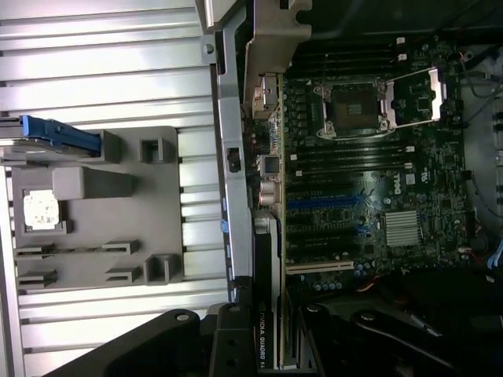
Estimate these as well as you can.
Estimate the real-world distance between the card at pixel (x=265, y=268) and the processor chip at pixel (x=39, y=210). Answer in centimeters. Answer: 37.0
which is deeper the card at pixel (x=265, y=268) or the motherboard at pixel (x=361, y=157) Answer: motherboard
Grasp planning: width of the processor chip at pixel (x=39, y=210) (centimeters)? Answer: 4.4
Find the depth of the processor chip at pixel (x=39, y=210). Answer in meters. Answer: 0.390
